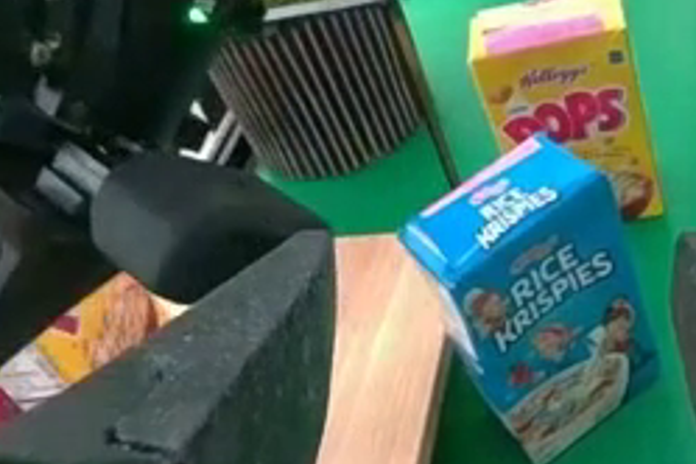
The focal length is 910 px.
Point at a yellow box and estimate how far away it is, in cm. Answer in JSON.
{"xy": [549, 51], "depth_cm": 41.1}
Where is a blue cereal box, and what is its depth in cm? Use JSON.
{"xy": [518, 244], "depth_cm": 32.2}
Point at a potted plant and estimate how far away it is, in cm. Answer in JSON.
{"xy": [320, 76], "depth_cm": 53.9}
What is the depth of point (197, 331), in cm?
7.8
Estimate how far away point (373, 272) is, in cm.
43.8
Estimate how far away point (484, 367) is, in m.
0.339
